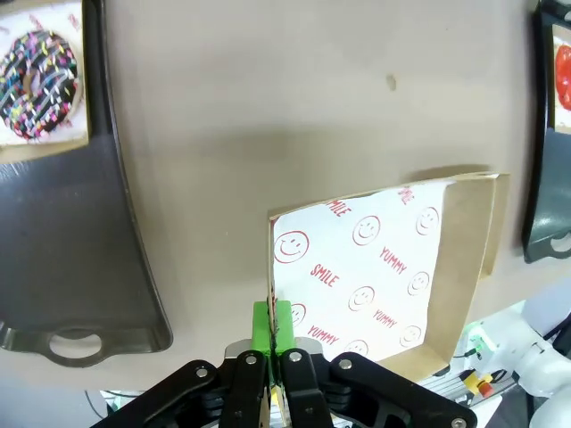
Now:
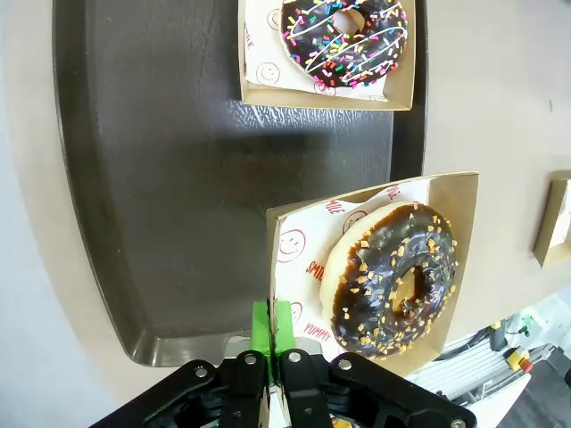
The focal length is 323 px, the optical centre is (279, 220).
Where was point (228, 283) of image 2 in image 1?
[34, 292]
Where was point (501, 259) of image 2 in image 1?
hidden
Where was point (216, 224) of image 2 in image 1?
[12, 247]
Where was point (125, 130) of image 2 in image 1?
out of view
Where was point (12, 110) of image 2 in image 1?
out of view
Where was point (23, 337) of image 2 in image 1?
out of view
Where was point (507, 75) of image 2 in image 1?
[292, 57]
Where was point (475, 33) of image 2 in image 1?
[224, 21]
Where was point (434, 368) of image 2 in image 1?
hidden
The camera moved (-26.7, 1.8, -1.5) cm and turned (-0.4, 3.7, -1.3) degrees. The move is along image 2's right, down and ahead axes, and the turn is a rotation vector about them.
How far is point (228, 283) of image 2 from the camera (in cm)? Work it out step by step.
Match in image 1: (34, 292)
Lens distortion: too large to triangulate
Depth ≈ 29.9 cm
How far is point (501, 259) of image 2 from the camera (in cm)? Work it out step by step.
Match in image 1: hidden, so can't triangulate
Depth ≈ 39.3 cm
